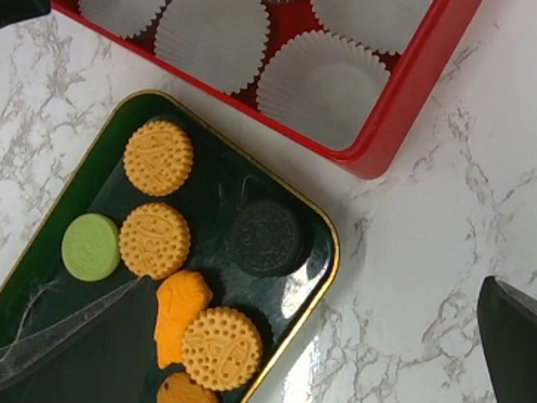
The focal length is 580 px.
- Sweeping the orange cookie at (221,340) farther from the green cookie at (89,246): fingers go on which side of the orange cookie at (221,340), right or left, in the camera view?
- left
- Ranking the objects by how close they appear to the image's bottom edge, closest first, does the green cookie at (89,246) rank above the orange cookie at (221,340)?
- no
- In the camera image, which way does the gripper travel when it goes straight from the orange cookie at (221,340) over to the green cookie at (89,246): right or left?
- left
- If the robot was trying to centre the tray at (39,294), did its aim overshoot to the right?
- yes
